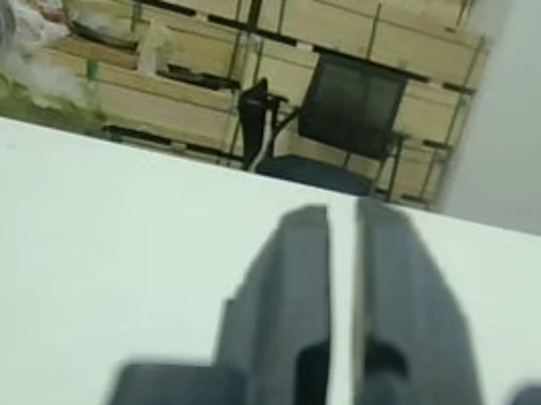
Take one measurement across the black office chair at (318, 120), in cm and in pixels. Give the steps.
True span ≈ 66.5 cm
Edge pixels: (237, 108), (395, 133)
Span in the image = sqrt((395 - 237)^2 + (133 - 108)^2) = 160 px
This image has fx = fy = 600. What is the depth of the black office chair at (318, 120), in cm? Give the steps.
Distance = focal length * true span / span in the image = 600 * 66.5 / 160 = 249.4 cm
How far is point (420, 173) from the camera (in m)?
2.85
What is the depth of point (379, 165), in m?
2.70
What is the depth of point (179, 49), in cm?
266.5
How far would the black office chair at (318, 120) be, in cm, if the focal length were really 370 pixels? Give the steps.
Distance = focal length * true span / span in the image = 370 * 66.5 / 160 = 153.8 cm
